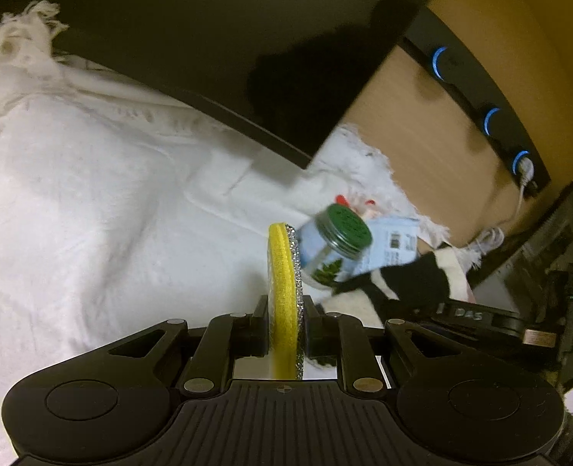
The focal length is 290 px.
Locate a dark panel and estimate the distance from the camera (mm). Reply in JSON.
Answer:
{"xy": [205, 55], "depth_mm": 251}

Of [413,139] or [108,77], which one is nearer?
[108,77]

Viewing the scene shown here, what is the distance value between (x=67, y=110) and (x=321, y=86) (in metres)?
0.267

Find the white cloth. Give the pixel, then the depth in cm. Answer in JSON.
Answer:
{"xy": [90, 209], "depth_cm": 18.2}

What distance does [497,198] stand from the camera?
516 mm

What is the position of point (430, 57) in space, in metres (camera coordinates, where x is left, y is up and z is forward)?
(-0.221, 0.269, 0.341)

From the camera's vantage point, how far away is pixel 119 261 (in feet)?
0.634

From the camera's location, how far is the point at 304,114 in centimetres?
29.6

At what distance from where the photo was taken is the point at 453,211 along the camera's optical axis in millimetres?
539

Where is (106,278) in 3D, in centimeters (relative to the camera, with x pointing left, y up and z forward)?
(13.0, -3.3, 17.7)

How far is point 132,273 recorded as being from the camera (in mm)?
204

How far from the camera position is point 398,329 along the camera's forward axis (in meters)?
0.089

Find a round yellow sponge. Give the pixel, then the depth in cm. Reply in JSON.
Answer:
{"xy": [282, 286], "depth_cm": 11.6}

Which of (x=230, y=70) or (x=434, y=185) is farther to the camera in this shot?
(x=434, y=185)

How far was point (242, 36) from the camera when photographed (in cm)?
24.2

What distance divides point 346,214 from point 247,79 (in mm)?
183

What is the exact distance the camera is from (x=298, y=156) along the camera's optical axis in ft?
1.055

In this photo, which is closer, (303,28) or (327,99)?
(303,28)

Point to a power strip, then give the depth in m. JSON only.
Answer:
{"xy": [489, 120], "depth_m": 0.389}

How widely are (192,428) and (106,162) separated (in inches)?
9.31

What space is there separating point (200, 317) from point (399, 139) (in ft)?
1.360
